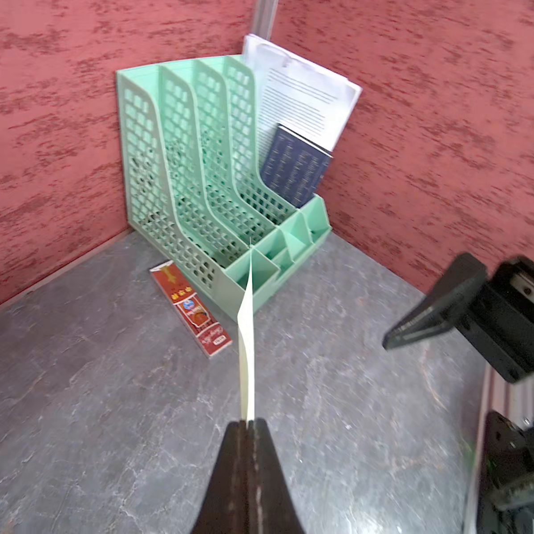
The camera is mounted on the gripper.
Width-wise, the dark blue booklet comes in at 129 millimetres.
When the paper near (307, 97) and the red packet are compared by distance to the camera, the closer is the red packet.
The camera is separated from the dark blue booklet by 648 millimetres.
